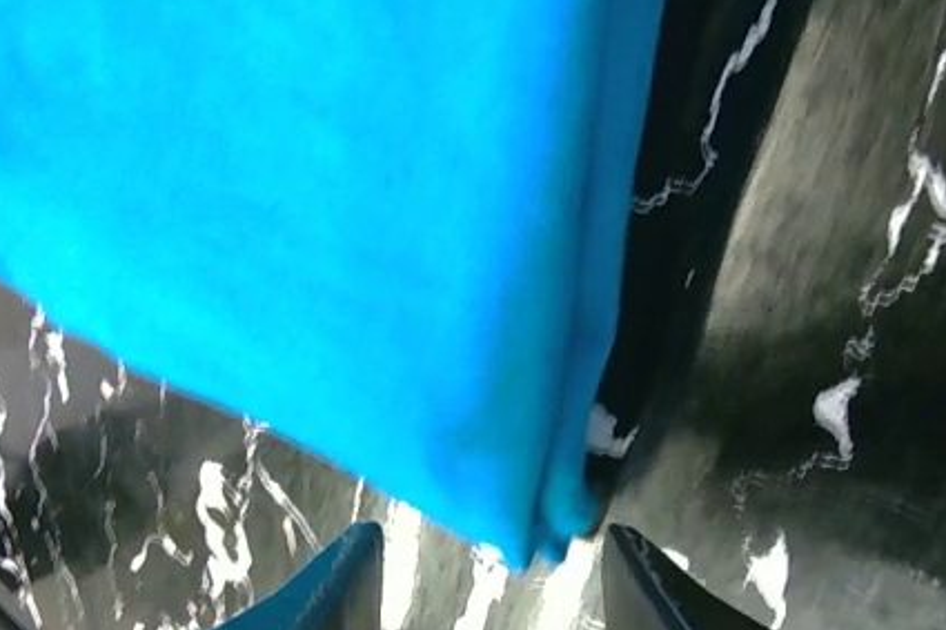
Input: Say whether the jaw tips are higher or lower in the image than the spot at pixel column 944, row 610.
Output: higher
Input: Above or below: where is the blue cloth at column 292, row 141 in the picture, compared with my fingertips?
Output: above
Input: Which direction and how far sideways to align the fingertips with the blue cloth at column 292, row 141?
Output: left by 3.1 cm
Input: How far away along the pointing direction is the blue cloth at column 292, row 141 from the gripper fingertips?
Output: 4.1 cm
